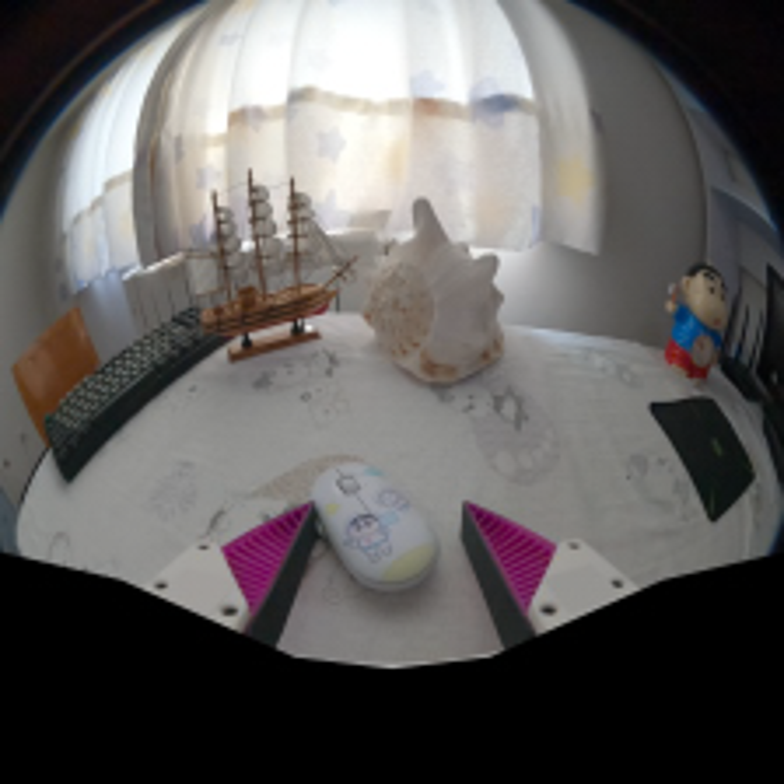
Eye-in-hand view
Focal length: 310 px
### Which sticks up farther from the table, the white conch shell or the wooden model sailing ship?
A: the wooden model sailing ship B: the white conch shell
A

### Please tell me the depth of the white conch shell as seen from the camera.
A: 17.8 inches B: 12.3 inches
B

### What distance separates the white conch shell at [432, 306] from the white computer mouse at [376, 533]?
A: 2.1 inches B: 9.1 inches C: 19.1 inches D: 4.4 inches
B

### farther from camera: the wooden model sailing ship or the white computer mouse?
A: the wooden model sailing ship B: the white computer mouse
A

